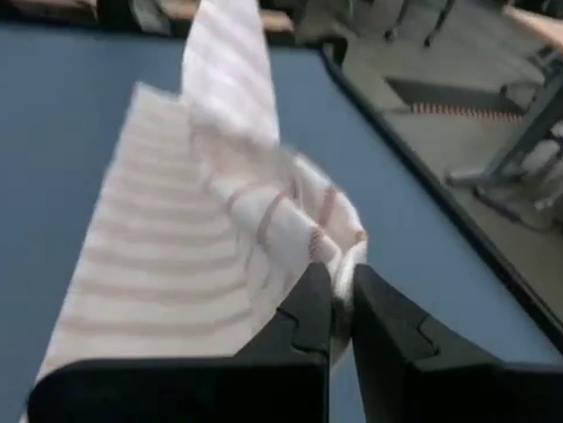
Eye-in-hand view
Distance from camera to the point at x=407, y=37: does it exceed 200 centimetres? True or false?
true
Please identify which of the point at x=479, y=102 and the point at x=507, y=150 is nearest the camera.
the point at x=507, y=150
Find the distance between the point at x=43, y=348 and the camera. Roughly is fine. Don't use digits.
twenty-nine centimetres
